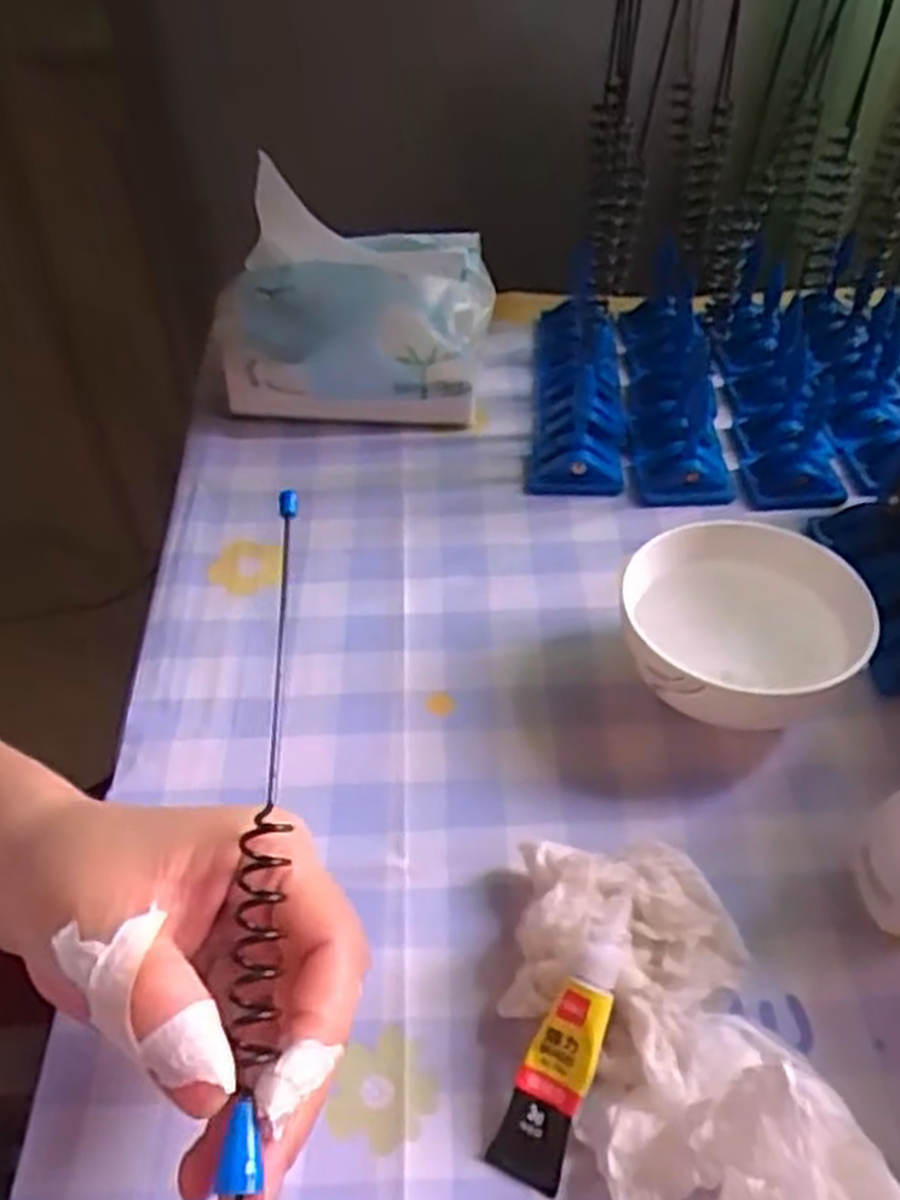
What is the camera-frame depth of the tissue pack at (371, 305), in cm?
50.8
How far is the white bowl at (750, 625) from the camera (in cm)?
36.5
